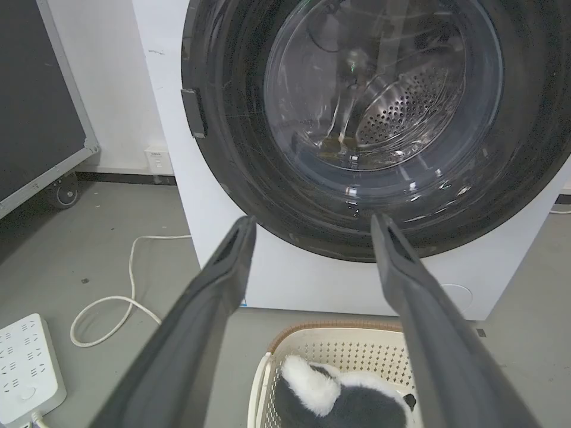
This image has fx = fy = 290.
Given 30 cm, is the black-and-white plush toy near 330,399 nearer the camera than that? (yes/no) no
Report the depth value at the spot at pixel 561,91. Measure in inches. 11.1 in
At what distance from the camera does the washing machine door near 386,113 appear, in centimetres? 40.7 cm
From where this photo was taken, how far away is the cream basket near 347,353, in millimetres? 499 mm
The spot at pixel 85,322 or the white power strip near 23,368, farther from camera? the spot at pixel 85,322
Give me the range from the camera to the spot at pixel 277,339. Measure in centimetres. 45.3 cm
